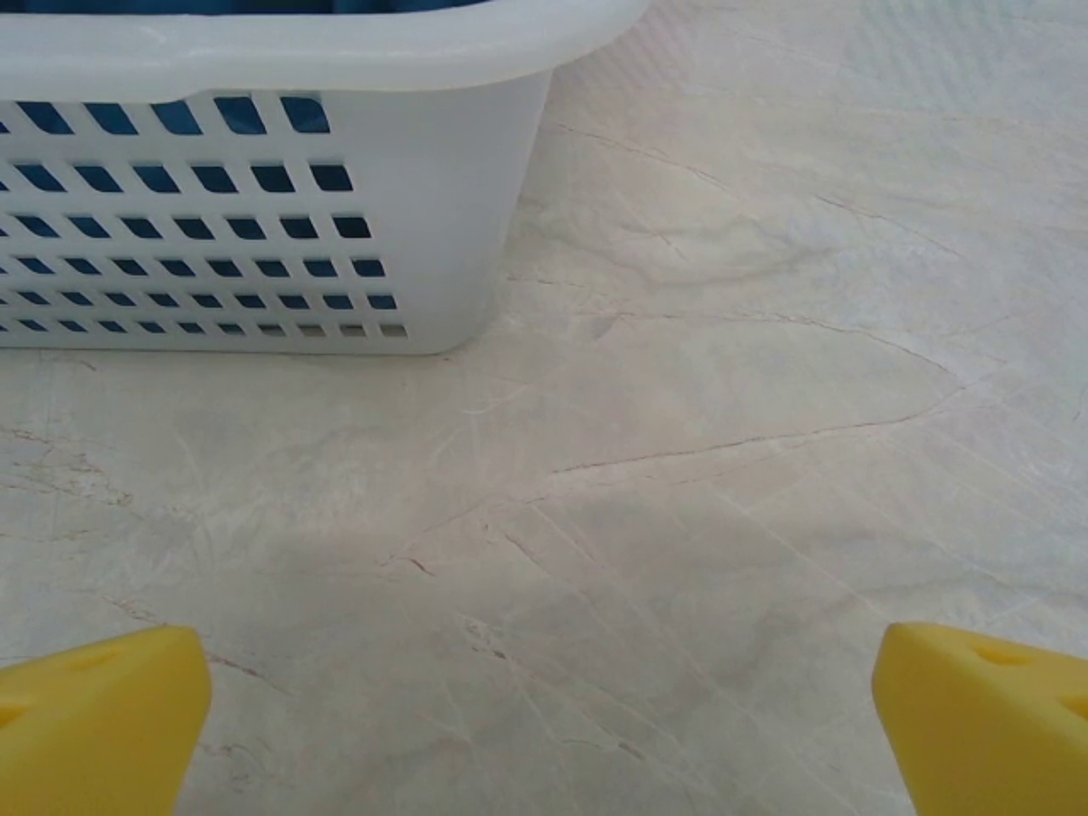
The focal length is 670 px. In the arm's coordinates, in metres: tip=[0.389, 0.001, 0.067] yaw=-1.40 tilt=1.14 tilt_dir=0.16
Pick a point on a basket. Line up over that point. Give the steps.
Basket: pixel (424, 187)
Spot straight below the gripper: (533, 746)
Error right in the picture: about -0.020 m
Error up in the picture: about 0.072 m
Picture right, in the arm's axes = (cos(yaw), sin(yaw)) = (cos(-1.40), sin(-1.40)) = (0.170, -0.985)
Picture up, in the arm's axes = (-sin(yaw), cos(yaw)) = (0.985, 0.170)
Move = error right * picture right + error up * picture up = -0.020 * (0.170, -0.985) + 0.072 * (0.985, 0.170) = (0.068, 0.032) m
New position = tip + move = (0.389, 0.001) + (0.068, 0.032) = (0.457, 0.033) m
Distance to move = sqrt(0.068^2 + 0.032^2) = 0.075 m
Lined up before moving (within 0.02 m)? 0.075 >= 0.02, so no
